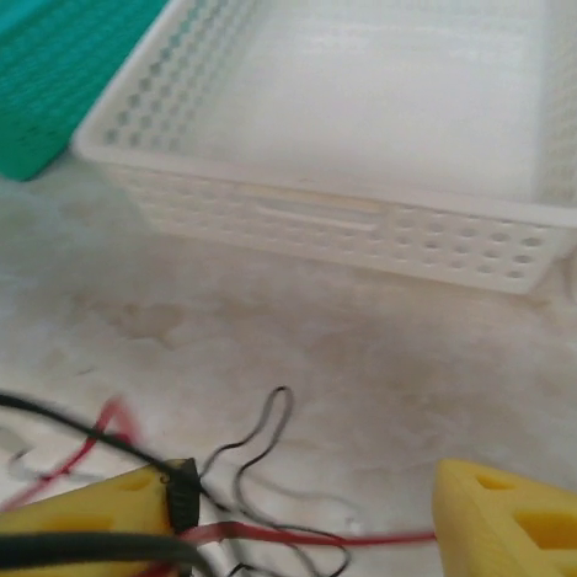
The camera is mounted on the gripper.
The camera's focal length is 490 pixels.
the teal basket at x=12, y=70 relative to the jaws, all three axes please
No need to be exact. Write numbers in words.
Left by one hundred eighty millimetres, up by seventy-two millimetres, forward by two hundred fifty-one millimetres
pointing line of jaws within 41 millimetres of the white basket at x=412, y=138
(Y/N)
N
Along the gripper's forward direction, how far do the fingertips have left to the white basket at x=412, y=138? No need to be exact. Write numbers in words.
Two hundred eighty millimetres
